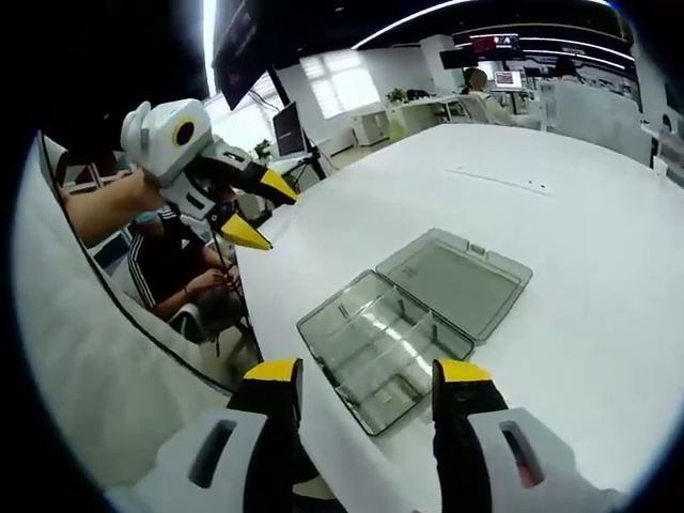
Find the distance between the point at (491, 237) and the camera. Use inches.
12.1 inches
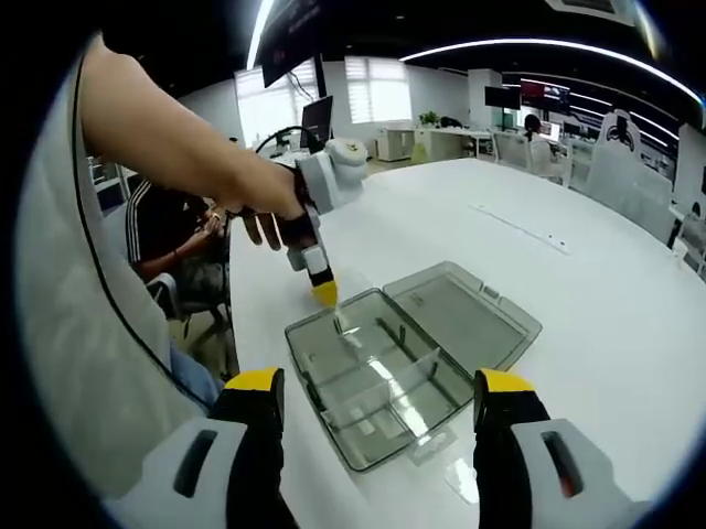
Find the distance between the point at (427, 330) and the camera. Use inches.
9.4 inches
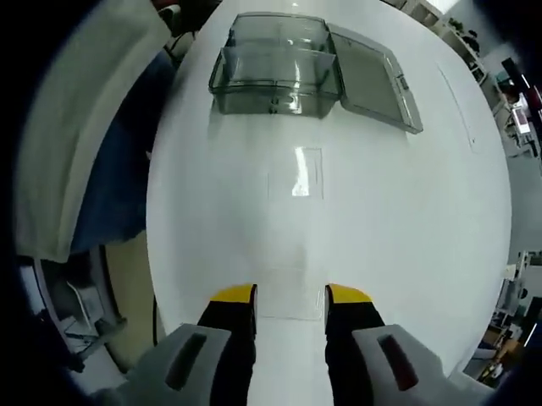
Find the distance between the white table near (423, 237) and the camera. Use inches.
7.0 inches
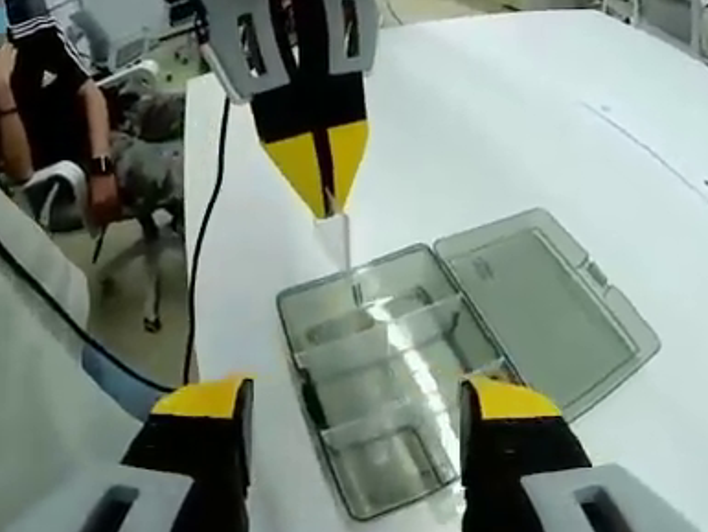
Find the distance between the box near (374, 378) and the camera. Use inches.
10.6 inches
